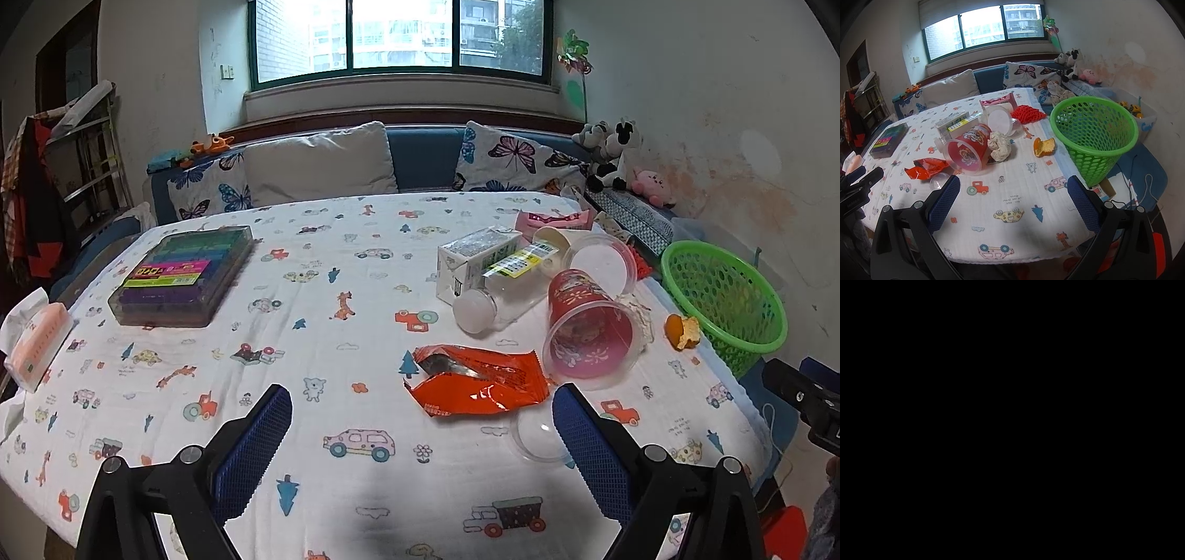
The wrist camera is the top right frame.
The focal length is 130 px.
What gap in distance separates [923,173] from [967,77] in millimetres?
1174

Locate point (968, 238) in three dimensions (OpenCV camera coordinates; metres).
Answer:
(-0.073, 0.162, 0.163)

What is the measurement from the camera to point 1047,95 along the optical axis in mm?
1128

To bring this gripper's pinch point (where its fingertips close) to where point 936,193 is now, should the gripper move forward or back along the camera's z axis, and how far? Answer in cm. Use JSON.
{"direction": "back", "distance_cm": 5.2}

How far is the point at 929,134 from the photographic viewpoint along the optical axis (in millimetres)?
433

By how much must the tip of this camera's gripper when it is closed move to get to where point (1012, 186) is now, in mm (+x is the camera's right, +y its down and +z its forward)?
(-3, 53, 109)

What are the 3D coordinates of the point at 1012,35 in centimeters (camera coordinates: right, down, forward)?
(-2.0, -164.3, 163.9)

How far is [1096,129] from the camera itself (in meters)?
0.450

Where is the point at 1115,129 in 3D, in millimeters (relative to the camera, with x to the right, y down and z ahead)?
(358, -34, 366)

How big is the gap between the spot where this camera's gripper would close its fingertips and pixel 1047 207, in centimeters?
11.8

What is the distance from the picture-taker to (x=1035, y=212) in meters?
0.194

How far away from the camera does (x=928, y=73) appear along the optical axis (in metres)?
1.646

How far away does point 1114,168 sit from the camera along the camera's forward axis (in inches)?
20.66

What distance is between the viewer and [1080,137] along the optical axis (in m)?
0.503

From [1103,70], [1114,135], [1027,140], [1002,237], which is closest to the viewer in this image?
[1002,237]

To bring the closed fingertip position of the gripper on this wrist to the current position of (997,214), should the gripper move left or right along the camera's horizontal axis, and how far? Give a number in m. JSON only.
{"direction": "left", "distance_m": 0.029}

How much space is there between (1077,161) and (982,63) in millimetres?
1608

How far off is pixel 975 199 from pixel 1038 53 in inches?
77.28

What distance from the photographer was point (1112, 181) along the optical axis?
473 millimetres

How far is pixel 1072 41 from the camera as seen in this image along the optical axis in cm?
111.2

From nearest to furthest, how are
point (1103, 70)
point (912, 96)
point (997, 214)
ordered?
1. point (997, 214)
2. point (1103, 70)
3. point (912, 96)

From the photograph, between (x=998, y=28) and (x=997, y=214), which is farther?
(x=998, y=28)

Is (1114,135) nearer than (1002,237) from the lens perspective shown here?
No

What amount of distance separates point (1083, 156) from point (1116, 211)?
0.257m

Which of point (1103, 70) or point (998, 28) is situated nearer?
point (1103, 70)

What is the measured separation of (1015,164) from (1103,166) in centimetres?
23.5

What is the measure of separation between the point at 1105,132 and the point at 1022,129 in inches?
13.08
